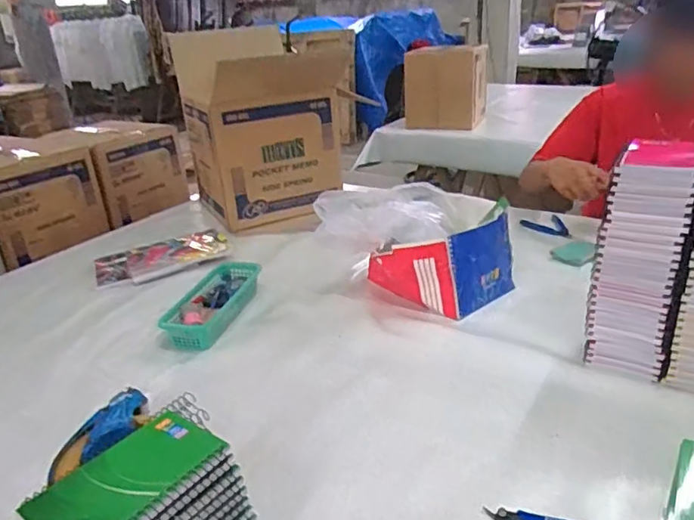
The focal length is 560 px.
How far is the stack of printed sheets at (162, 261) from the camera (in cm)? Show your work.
Opposite edges: (95, 277), (228, 240)
Actual span ≈ 28.1 cm
Apparent span = √((228 − 95)² + (277 − 240)²) = 138 px
Distance from the camera = focal length × actual span ÷ apparent span = 560 × 28.1 ÷ 138 = 114.0 cm
